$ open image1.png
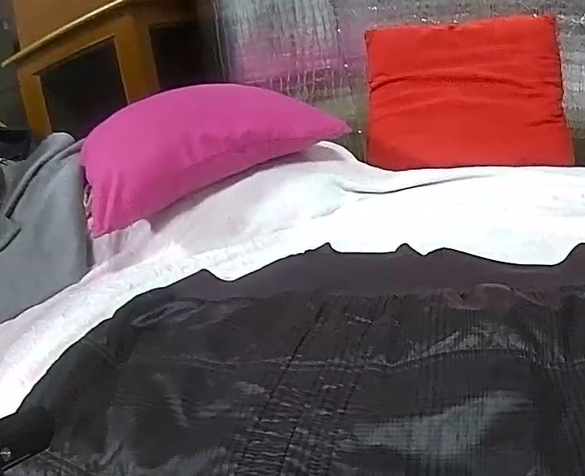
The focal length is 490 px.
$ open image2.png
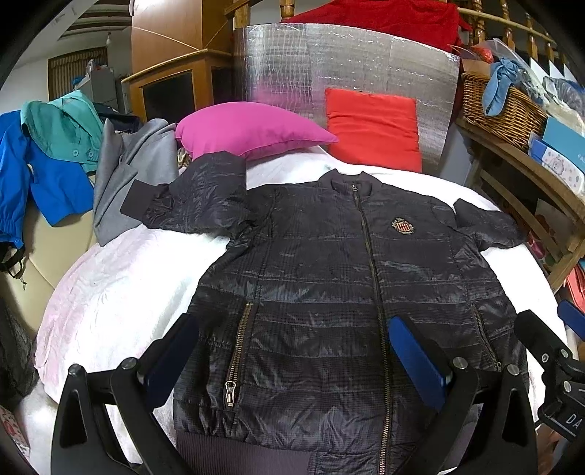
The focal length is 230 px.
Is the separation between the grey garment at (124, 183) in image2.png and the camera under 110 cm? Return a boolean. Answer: True
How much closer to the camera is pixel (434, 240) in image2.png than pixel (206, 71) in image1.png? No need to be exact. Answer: 81 cm.
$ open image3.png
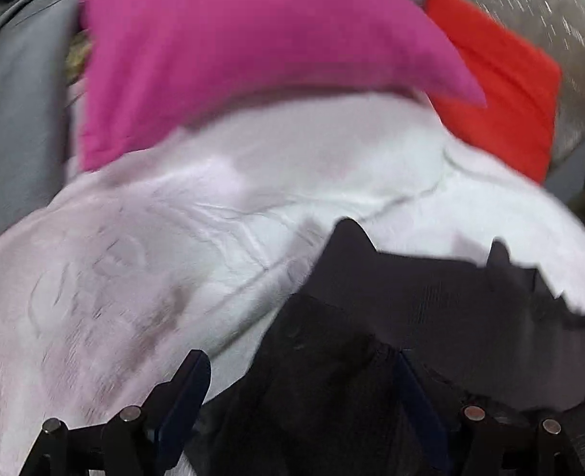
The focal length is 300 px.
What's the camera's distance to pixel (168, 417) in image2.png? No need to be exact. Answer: Approximately 17 cm.
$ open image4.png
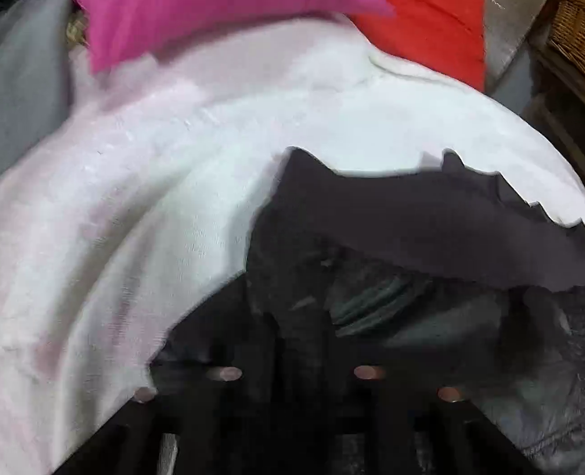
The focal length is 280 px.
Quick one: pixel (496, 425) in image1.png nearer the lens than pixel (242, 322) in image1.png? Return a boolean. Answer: True
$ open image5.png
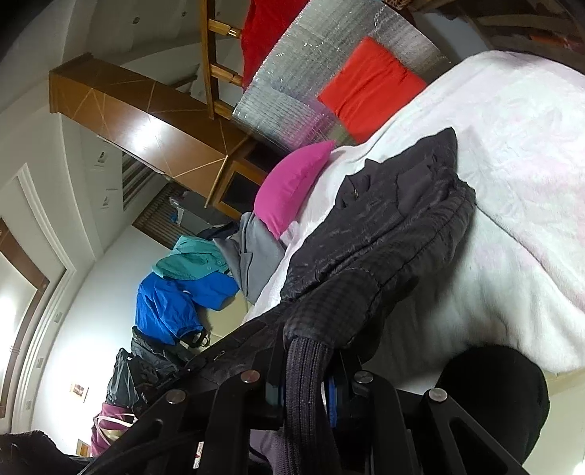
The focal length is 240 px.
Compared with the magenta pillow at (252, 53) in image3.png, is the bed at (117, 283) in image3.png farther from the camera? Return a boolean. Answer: True
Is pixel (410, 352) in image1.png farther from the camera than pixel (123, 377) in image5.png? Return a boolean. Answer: False
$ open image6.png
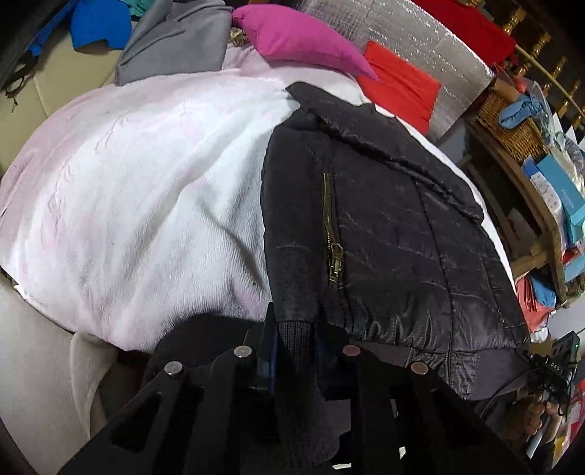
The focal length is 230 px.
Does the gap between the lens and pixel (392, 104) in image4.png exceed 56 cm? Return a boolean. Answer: False
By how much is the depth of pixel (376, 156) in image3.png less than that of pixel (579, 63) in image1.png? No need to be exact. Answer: 62 cm.
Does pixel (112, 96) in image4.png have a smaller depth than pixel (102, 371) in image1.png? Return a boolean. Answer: True
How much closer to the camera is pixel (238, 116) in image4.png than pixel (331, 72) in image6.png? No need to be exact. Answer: 19 cm.
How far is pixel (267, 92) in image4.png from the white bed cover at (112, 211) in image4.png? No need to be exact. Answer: Approximately 23 cm.
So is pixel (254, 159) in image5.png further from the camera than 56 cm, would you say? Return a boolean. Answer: True
